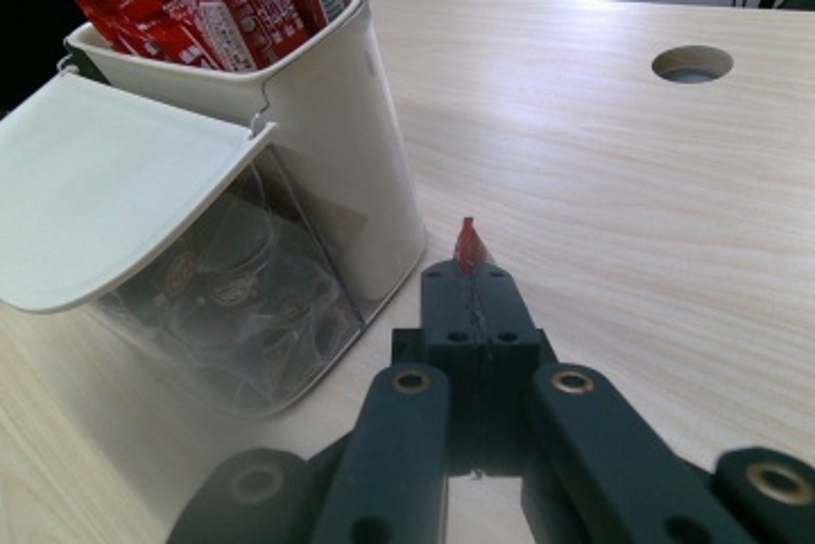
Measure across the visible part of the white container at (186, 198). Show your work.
True size ≈ 19.6 cm
Edge pixels: (71, 52), (369, 319)
Apparent size = √((369 - 71)² + (319 - 52)²) = 400 px
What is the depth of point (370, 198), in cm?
21.4
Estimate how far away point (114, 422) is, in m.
0.25
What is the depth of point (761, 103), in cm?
29.9
